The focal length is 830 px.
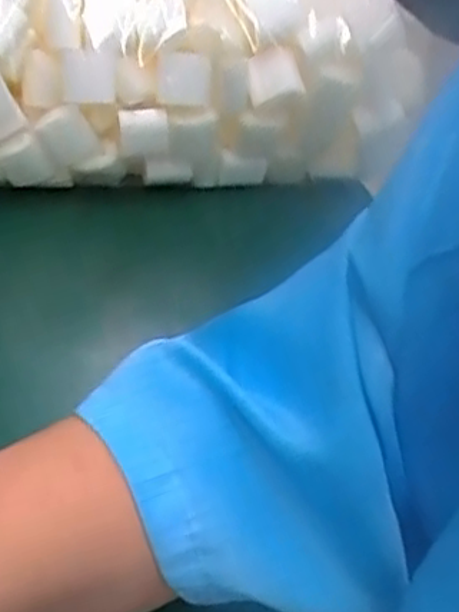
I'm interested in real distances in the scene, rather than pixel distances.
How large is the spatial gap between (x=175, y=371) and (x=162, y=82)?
12.19 inches

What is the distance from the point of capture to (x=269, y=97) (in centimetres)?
58.2

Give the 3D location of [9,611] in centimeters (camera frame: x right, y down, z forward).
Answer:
(-6.4, 8.8, 23.2)

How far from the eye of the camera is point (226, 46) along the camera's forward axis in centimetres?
56.5

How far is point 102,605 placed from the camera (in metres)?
0.265

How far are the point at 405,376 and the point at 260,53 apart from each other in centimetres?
35.8

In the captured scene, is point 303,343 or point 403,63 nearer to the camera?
point 303,343

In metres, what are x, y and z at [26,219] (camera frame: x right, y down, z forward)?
(-0.148, -0.063, 0.602)

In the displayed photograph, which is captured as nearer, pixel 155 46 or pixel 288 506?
pixel 288 506

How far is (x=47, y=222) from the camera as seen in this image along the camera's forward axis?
60.9cm

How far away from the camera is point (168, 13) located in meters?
0.554

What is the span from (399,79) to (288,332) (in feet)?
1.232

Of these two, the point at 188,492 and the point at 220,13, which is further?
the point at 220,13

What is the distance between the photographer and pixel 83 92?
591 mm

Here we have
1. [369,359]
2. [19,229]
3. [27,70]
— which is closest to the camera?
[369,359]

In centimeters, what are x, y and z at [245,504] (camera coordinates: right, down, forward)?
(0.5, 6.6, 27.5)

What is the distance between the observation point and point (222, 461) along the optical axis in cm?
28.3

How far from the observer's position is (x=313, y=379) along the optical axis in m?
0.277

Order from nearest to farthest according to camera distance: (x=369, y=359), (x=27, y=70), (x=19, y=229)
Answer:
(x=369, y=359)
(x=27, y=70)
(x=19, y=229)

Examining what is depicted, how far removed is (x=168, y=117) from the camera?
0.566 meters

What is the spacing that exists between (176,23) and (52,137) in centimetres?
11.1

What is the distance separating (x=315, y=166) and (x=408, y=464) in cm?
39.7

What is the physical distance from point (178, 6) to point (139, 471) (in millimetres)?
375
